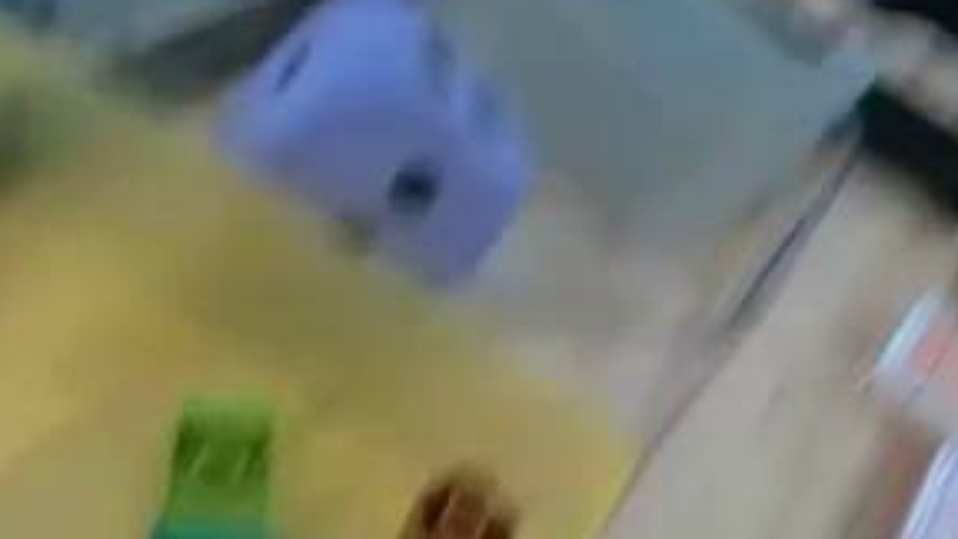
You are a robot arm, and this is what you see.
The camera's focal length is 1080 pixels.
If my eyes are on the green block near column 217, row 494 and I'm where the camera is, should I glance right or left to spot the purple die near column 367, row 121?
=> right
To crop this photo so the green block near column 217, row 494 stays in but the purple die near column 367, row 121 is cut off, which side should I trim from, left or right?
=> right
